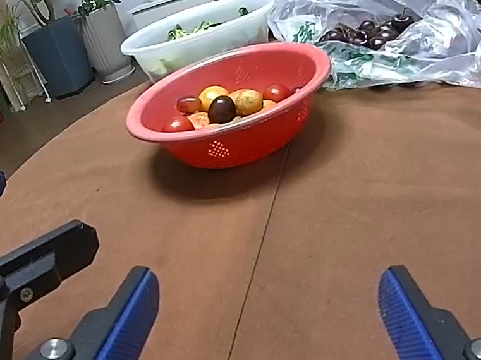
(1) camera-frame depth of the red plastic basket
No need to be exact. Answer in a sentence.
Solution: Relative to the camera, the red plastic basket sits at a depth of 374 mm.
